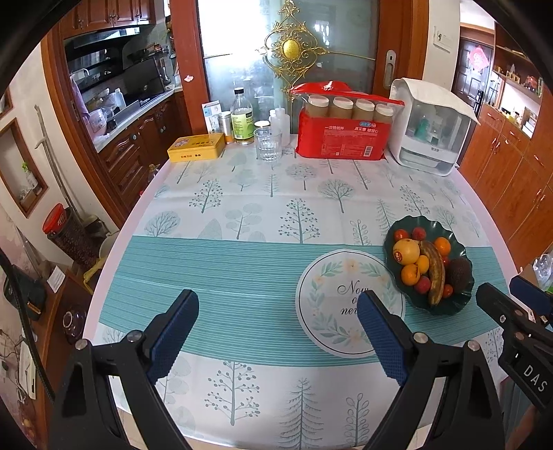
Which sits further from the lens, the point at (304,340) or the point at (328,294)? point at (328,294)
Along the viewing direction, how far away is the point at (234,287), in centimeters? 36.1
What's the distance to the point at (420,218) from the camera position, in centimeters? 41.7
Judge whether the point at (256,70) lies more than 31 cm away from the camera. Yes
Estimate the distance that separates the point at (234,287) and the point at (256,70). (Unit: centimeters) 69.9
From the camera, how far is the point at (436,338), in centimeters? 27.2
